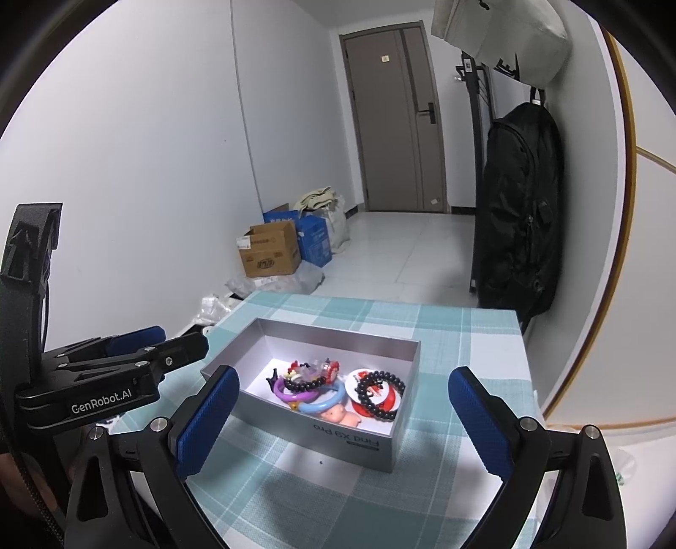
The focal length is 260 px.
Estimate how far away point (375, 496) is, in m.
0.152
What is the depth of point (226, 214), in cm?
116.3
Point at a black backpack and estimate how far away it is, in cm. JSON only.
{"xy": [517, 246], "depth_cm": 38.8}
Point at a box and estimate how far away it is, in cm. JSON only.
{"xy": [268, 250], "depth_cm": 117.7}
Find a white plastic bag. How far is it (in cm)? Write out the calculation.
Location: (308, 275)
Edge pixels: (227, 281), (323, 276)
Size in the image = sqrt((323 - 227)^2 + (281 - 276)^2) = 96 px
Physical size ≈ 49.5 cm
Depth = focal length * physical size / size in the image = 260 * 49.5 / 96 = 134.1 cm
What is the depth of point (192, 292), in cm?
104.4
